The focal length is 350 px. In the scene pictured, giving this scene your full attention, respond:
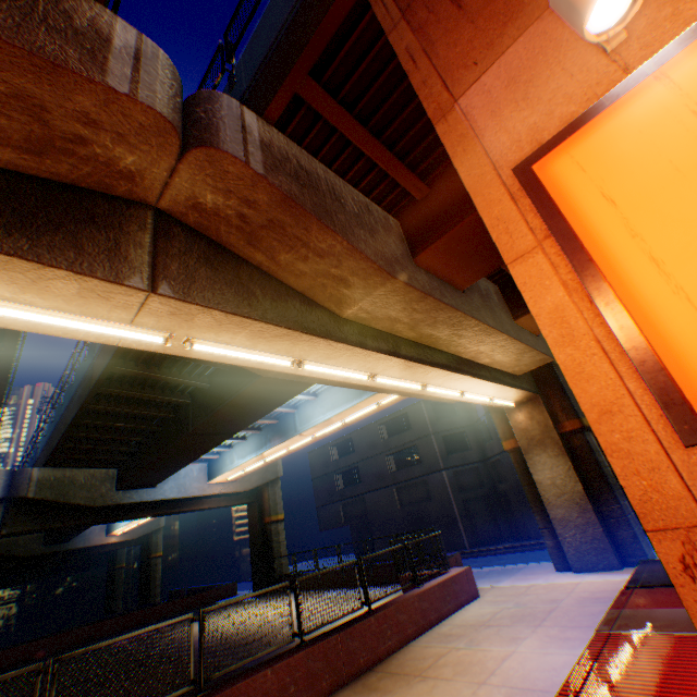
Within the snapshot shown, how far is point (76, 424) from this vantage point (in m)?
15.7

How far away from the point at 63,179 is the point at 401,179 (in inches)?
216

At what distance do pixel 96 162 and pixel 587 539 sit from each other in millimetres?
16564

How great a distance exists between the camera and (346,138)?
6180 mm

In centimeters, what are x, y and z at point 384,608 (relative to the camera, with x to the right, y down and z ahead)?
(98, 697, 935)

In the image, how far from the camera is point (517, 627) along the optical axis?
28.4ft

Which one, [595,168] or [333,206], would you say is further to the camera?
[333,206]

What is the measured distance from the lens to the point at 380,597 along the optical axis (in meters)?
10.1

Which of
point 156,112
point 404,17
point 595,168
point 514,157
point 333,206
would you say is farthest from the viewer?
point 333,206

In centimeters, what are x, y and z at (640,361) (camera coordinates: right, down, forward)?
(126, 5, 150)

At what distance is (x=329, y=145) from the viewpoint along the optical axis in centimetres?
649

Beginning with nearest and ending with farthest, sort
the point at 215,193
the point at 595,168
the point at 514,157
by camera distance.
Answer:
1. the point at 595,168
2. the point at 514,157
3. the point at 215,193

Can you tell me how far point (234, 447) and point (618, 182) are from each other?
23334 millimetres

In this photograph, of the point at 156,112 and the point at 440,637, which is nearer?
the point at 156,112

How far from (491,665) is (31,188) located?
10988 millimetres

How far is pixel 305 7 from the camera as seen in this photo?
5262mm

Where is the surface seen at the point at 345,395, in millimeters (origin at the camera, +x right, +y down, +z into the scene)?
(-124, 2153, 15836)

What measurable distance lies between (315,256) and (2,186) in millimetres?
3847

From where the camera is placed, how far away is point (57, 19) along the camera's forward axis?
11.6 feet

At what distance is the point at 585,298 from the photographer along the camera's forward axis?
6.10 ft

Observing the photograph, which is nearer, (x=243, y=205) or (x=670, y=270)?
(x=670, y=270)

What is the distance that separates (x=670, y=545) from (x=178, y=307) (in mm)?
5213

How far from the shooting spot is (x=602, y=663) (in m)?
2.11
